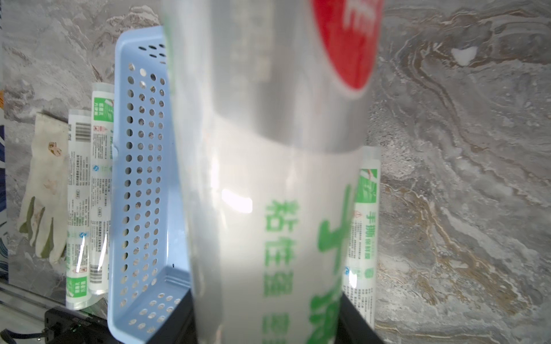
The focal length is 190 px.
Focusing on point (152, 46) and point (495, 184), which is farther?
point (152, 46)

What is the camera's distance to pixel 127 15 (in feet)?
1.067

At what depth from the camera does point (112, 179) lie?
232 millimetres

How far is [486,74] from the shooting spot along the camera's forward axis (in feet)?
0.655

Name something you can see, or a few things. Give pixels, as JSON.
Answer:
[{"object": "roll", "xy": [268, 178]}]

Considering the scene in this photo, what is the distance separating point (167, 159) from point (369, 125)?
28.6 centimetres

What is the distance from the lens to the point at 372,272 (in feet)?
0.642

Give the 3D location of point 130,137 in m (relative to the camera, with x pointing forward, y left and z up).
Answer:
(0.250, 0.179, 0.038)

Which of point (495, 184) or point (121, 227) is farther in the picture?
point (121, 227)

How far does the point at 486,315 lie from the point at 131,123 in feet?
1.489

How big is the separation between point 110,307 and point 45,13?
1.758 ft

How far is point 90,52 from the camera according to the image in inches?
13.73

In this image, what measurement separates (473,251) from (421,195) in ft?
0.236

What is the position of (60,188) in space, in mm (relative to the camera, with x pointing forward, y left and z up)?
(360, 388, -33)

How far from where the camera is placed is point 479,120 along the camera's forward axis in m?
0.201

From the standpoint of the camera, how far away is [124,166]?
0.798 ft

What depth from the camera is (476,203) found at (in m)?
0.202
